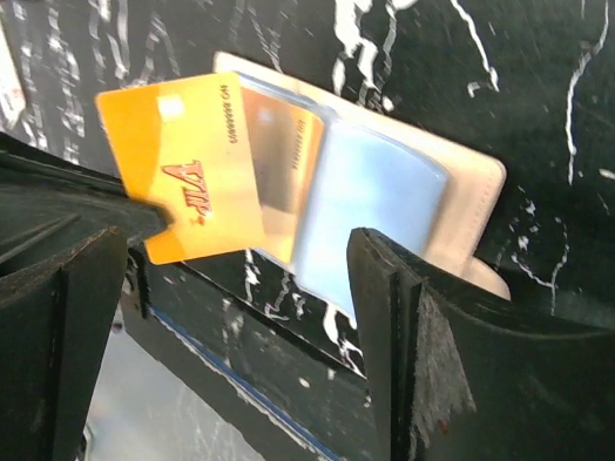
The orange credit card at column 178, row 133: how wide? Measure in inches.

Around 2.1 in, I'd say.

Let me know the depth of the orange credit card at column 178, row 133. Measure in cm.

18.0 cm or so.

